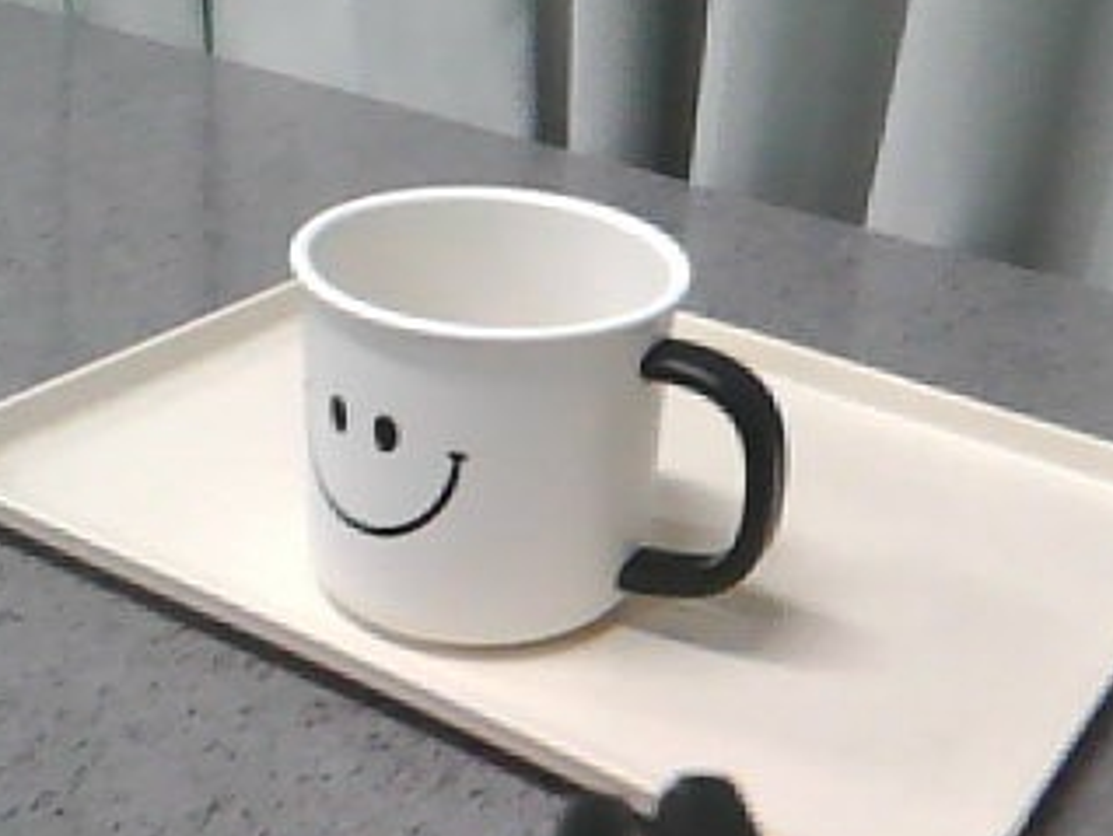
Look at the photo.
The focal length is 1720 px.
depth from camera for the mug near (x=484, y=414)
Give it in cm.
37.5 centimeters

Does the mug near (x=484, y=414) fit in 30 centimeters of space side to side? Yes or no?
Yes

